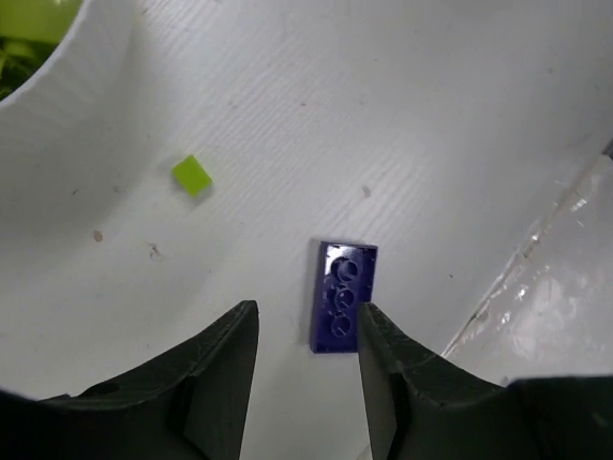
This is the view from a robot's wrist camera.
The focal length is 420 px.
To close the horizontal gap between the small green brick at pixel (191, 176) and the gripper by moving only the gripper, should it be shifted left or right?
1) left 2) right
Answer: 1
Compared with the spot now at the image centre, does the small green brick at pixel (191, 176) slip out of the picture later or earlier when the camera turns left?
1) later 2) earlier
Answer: 1
